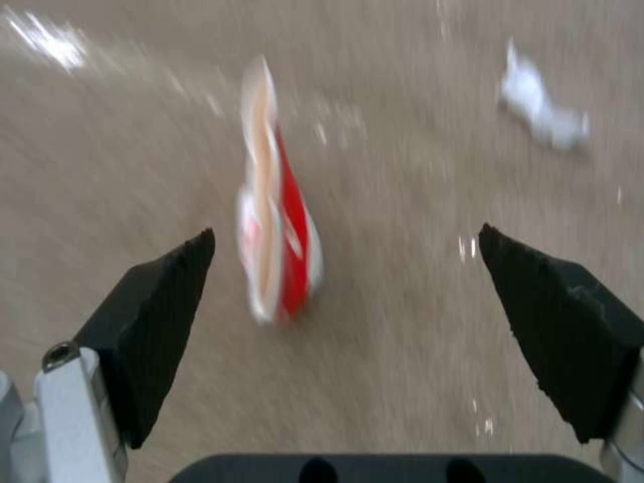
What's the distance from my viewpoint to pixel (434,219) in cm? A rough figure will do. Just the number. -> 37
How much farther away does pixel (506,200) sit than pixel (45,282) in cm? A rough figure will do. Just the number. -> 14
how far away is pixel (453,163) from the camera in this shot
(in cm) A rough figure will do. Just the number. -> 40
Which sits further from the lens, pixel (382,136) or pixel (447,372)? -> pixel (382,136)
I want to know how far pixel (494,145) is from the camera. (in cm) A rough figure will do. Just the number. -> 43
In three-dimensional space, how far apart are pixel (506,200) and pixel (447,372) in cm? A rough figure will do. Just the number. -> 19
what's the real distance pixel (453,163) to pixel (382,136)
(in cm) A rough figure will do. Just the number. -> 9
